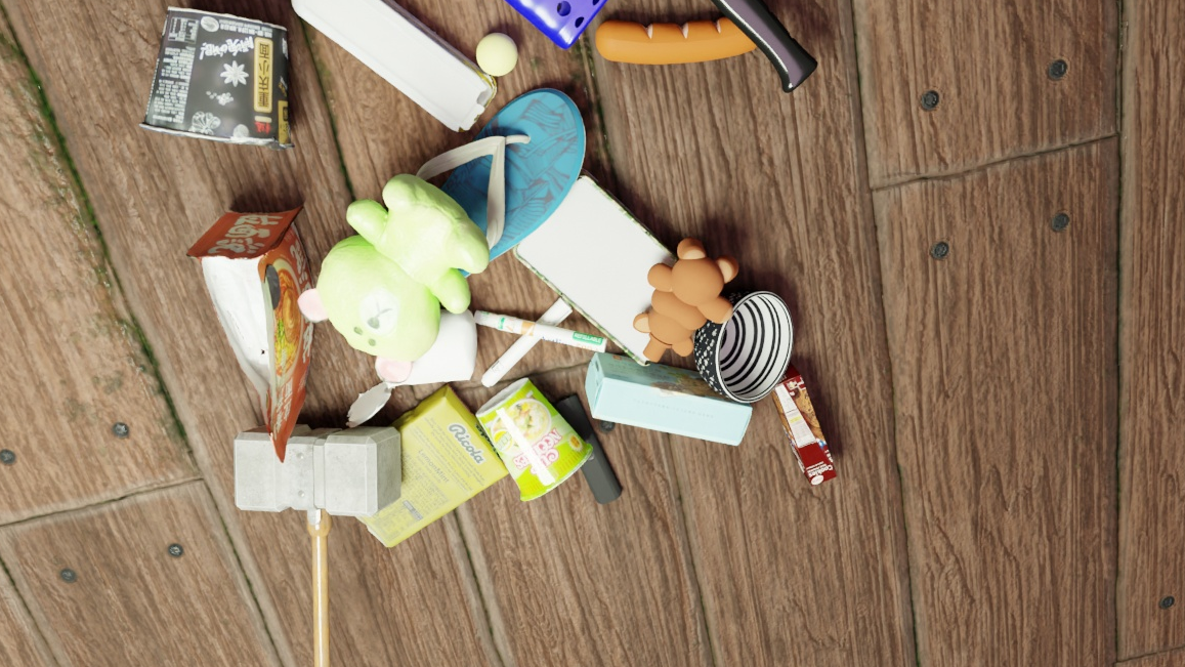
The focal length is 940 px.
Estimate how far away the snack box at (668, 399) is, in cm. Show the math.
Edges: (584, 382), (751, 415)
Real span ≈ 18.8 cm
Span in pixels = √((751 − 584)² + (415 − 382)²) = 170 px
Depth = focal length × real span / span in pixels = 940 × 18.8 / 170 = 104.0 cm
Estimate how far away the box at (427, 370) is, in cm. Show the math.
Edges: (347, 414), (476, 360)
Real span ≈ 14.9 cm
Span in pixels = √((476 − 347)² + (414 − 360)²) = 140 px
Depth = focal length × real span / span in pixels = 940 × 14.9 / 140 = 100.0 cm
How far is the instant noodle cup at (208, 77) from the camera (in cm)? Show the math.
Edges: (141, 123), (289, 123)
Real span ≈ 13.7 cm
Span in pixels = 289 − 141 = 148 px
Depth = focal length × real span / span in pixels = 940 × 13.7 / 148 = 87.0 cm
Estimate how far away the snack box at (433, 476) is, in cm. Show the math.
Edges: (360, 519), (487, 438)
Real span ≈ 17.1 cm
Span in pixels = √((487 − 360)² + (519 − 438)²) = 151 px
Depth = focal length × real span / span in pixels = 940 × 17.1 / 151 = 106.5 cm
